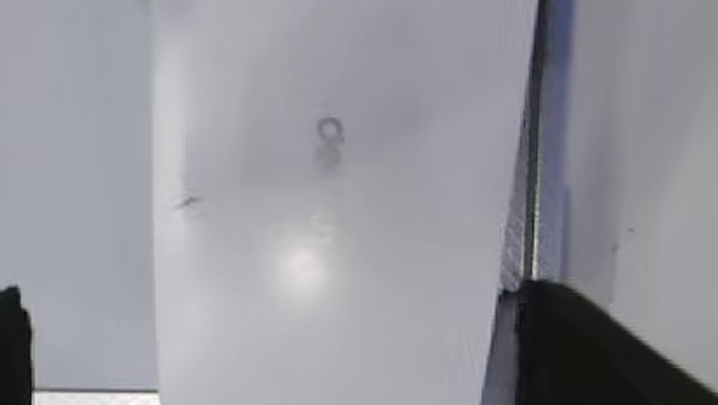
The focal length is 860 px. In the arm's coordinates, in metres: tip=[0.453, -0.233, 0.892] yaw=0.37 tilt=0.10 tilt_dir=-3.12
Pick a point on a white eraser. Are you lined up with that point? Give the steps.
White eraser: at (344, 104)
Where the gripper would land: (282, 240)
Error right in the image ~ 0.010 m
Error up in the image ~ 0.025 m
Image right, in the arm's axes = (cos(yaw), sin(yaw)) = (cos(0.37), sin(0.37)) = (0.932, 0.362)
Image up, in the arm's axes = (-sin(yaw), cos(yaw)) = (-0.362, 0.932)
Move = error right * image right + error up * image up = 0.010 * (0.932, 0.362) + 0.025 * (-0.362, 0.932) = (0.000, 0.027) m
New position = tip + move = (0.453, -0.233) + (0.000, 0.027) = (0.453, -0.206) m
Length of the move = sqrt(0.000**2 + 0.027**2) = 0.027 m
Lined up (within 0.02 m)? 0.027 >= 0.02, so no
